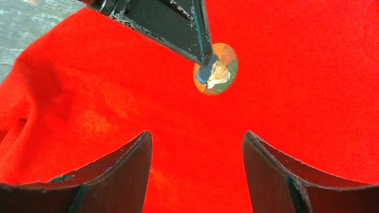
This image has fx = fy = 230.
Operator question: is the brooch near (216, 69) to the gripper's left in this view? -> No
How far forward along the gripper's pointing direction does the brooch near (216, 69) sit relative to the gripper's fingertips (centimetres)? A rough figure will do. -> 6 cm
